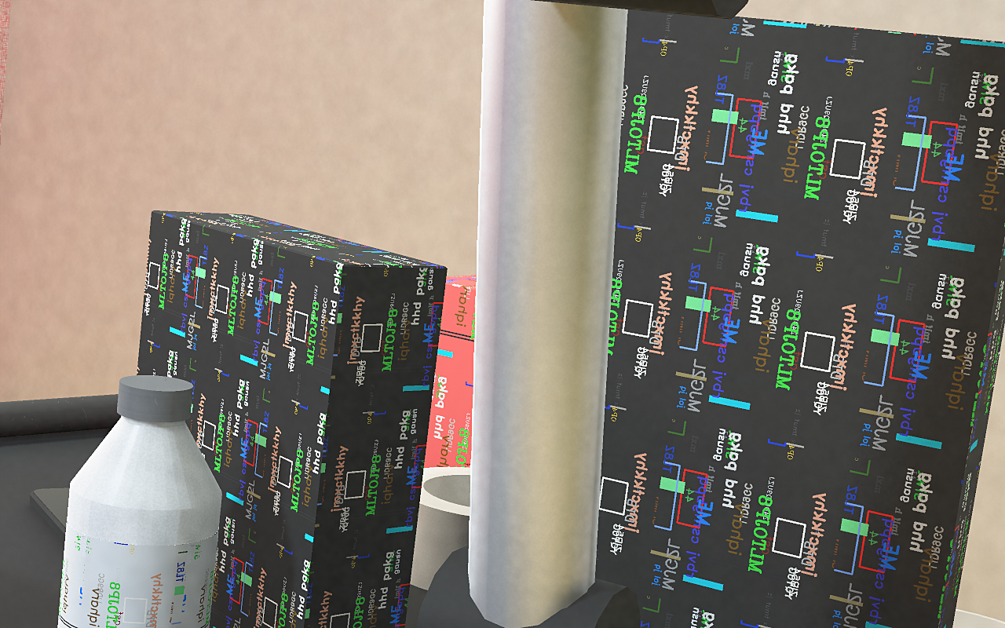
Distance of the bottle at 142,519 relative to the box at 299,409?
They're about 8.4 cm apart.
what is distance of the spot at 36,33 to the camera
Estimated at 429.0 cm.
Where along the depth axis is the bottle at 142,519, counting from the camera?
Its depth is about 61.4 cm.
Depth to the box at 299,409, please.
Somewhere near 66.1 cm.
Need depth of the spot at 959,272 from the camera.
62.9 cm, roughly.
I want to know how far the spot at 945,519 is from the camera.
The spot at 945,519 sits about 64.0 cm away.
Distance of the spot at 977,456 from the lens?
It's 66.6 cm away.
